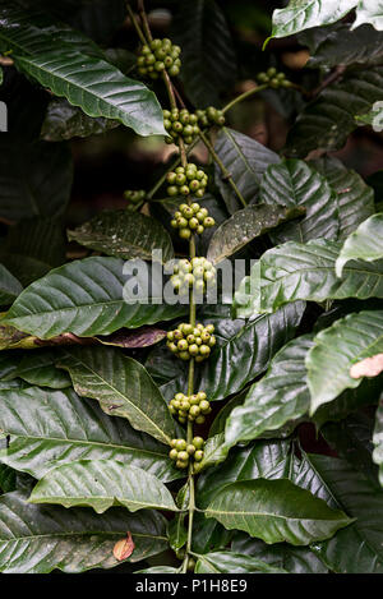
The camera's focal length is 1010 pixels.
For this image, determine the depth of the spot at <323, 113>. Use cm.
125 cm
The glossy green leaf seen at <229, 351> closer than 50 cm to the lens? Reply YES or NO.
NO
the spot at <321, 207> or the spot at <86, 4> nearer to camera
The spot at <321, 207>
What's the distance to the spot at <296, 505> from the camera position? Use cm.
92 cm
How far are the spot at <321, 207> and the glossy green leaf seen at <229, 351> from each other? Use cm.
19 cm
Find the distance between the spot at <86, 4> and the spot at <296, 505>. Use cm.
74 cm
